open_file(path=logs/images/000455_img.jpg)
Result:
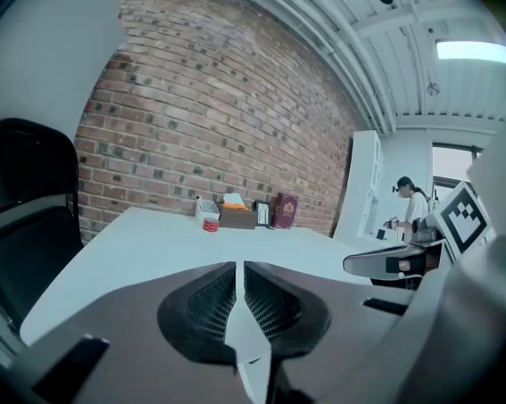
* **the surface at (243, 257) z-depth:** 395 mm
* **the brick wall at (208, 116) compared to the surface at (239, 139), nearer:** The brick wall at (208, 116)
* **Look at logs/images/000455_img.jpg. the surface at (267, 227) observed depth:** 814 mm
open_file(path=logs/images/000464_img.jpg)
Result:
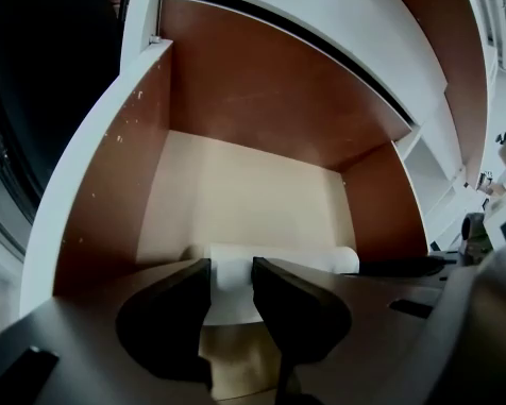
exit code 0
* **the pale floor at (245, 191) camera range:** 168 mm
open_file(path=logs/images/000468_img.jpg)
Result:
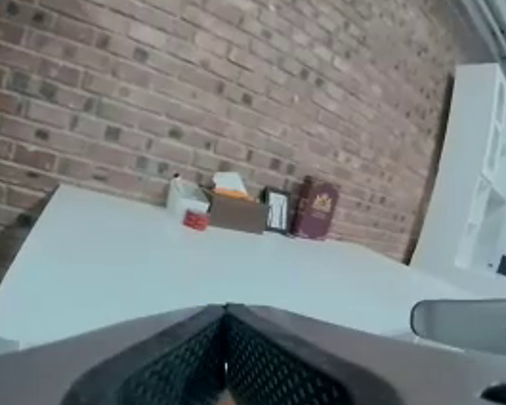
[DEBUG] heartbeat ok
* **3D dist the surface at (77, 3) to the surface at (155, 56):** 266 mm
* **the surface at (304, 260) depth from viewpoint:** 776 mm
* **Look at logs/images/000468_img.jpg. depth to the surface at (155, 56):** 718 mm
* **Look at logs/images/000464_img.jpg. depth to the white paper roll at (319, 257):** 145 mm
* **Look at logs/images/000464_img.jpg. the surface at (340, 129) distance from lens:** 161 mm
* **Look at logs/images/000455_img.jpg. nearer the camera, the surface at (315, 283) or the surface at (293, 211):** The surface at (315, 283)
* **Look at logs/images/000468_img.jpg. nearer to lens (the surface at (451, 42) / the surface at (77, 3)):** The surface at (77, 3)
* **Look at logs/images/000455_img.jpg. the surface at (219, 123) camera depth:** 601 mm
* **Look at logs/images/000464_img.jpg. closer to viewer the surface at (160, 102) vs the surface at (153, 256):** The surface at (160, 102)
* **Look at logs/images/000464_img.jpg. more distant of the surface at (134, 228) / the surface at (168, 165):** The surface at (168, 165)
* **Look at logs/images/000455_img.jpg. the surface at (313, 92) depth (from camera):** 908 mm
